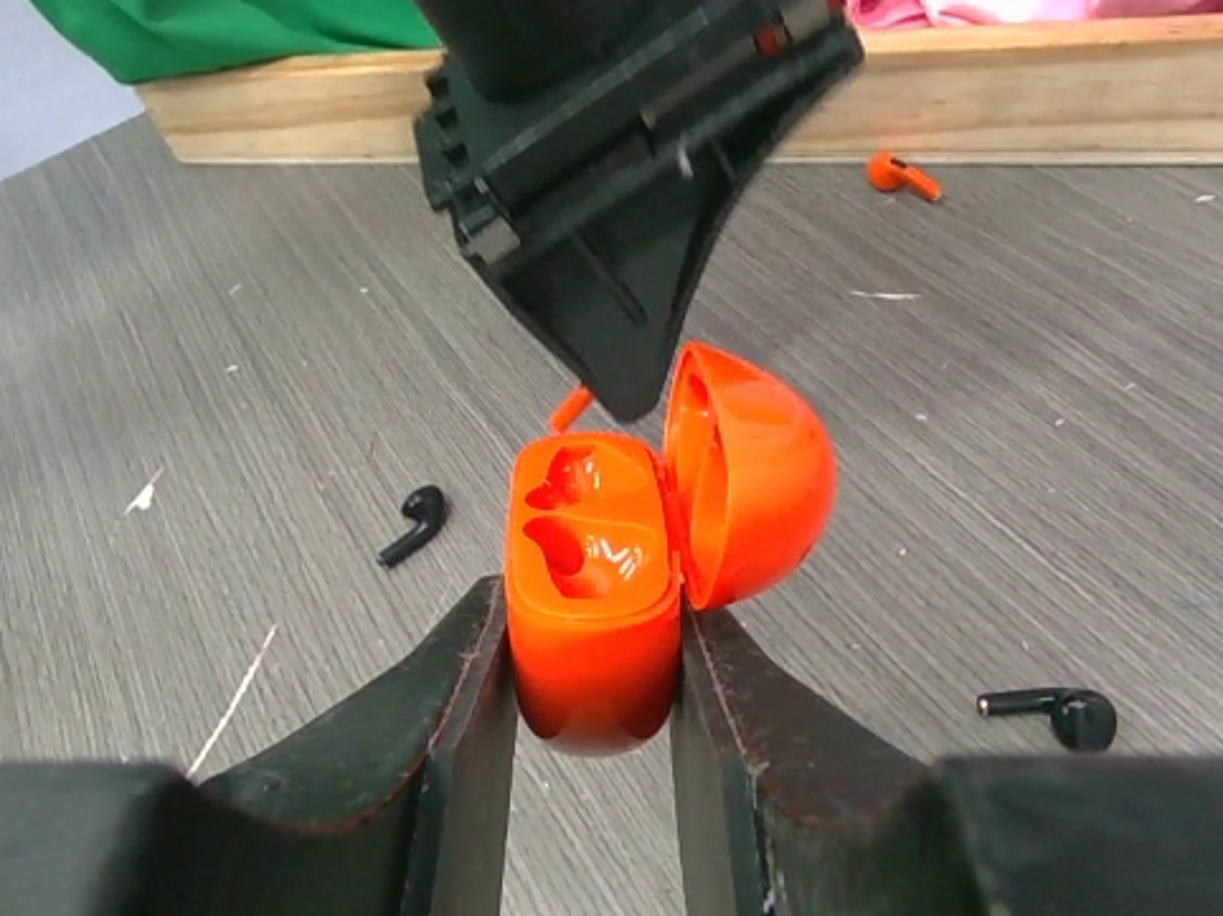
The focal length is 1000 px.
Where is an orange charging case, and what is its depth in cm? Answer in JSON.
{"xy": [625, 534], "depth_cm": 12.0}
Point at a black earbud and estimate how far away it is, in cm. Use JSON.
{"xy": [1082, 714], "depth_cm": 24.7}
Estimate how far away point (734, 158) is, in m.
0.234
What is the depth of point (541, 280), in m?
0.246
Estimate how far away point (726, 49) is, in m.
0.205
